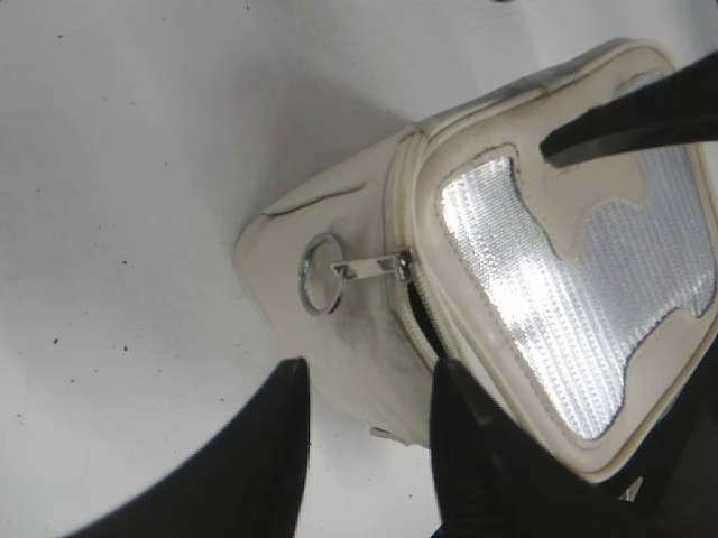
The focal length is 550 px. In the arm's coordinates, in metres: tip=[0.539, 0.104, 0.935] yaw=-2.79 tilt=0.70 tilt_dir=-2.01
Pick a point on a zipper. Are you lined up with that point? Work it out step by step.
Zipper: pixel (406, 291)
Where the gripper would land if it went straight down: (183, 345)
Gap right in the image ≈ 0.033 m
Gap up in the image ≈ 0.024 m
Image right, in the arm's axes = (cos(yaw), sin(yaw)) = (cos(-2.79), sin(-2.79)) = (-0.939, -0.344)
Image up, in the arm's axes = (-sin(yaw), cos(yaw)) = (0.344, -0.939)
Move = gap right * image right + gap up * image up = 0.033 * (-0.939, -0.344) + 0.024 * (0.344, -0.939) = (-0.023, -0.034) m
New position = tip + move = (0.539, 0.104) + (-0.023, -0.034) = (0.516, 0.070) m
Distance to move = sqrt((-0.023)^2 + (-0.034)^2) = 0.041 m
Lined up (within 0.02 m)? 0.041 >= 0.02, so no
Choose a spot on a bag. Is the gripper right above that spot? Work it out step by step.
Bag: pixel (365, 387)
Where the gripper would land if it went straight down: (183, 345)
Gap right in the image ≈ 0.052 m
Gap up in the image ≈ -0.013 m
Image right, in the arm's axes = (cos(yaw), sin(yaw)) = (cos(-2.79), sin(-2.79)) = (-0.939, -0.344)
Image up, in the arm's axes = (-sin(yaw), cos(yaw)) = (0.344, -0.939)
Move = gap right * image right + gap up * image up = 0.052 * (-0.939, -0.344) + (-0.013) * (0.344, -0.939) = (-0.053, -0.006) m
New position = tip + move = (0.539, 0.104) + (-0.053, -0.006) = (0.486, 0.098) m
Distance to move = sqrt((-0.053)^2 + (-0.006)^2) = 0.053 m
Lined up (within 0.02 m)? 0.053 >= 0.02, so no
